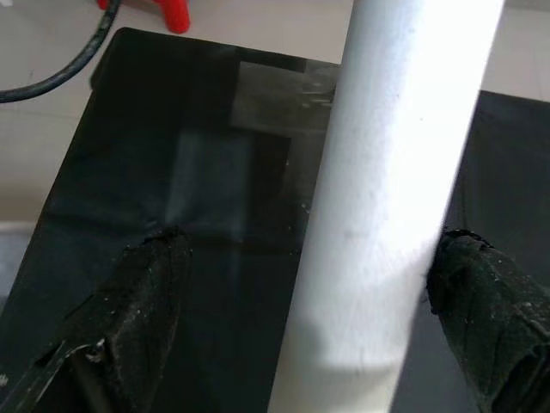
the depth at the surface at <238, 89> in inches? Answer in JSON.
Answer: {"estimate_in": 10.2}
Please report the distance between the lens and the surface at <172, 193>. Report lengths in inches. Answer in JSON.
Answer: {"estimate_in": 9.0}
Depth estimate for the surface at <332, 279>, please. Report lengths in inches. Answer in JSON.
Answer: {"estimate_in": 3.4}
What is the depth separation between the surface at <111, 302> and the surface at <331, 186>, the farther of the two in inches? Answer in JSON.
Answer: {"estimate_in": 0.8}
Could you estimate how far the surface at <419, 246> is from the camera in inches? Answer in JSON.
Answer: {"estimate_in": 3.3}
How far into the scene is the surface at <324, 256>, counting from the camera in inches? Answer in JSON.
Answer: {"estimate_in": 3.4}
